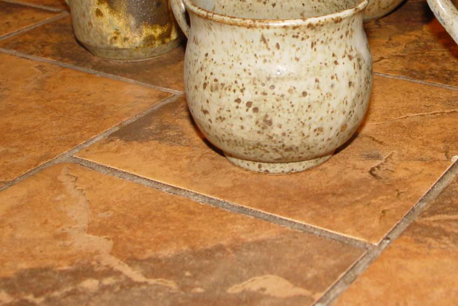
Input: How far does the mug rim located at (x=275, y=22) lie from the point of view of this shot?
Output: 62.6 cm
